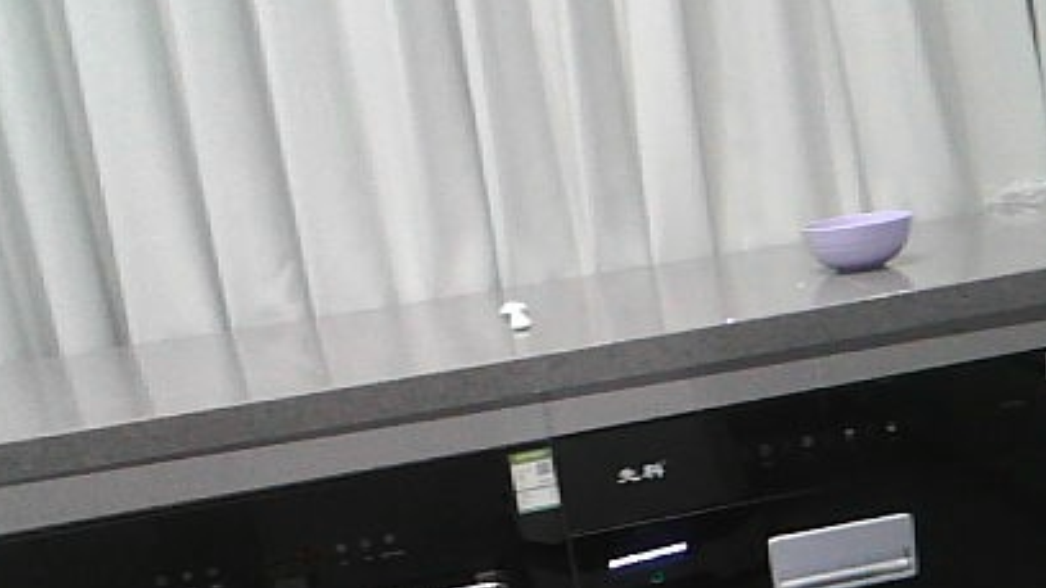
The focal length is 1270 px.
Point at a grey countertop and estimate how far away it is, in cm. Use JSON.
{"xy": [659, 332], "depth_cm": 129.4}
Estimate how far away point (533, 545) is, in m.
1.323
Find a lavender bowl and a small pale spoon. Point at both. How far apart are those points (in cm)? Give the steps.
Lavender bowl: pixel (859, 240), depth ≈ 145.7 cm
Small pale spoon: pixel (515, 309), depth ≈ 151.8 cm
Gap in the image plane ≈ 40.8 cm
Depth gap = 151.8 - 145.7 = 6.1 cm
Straight-line distance = √(gap in the image plane² + depth gap²) = √(40.8² + 6.1²) = 41.3 cm
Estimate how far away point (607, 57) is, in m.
1.823
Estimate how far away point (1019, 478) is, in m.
1.397
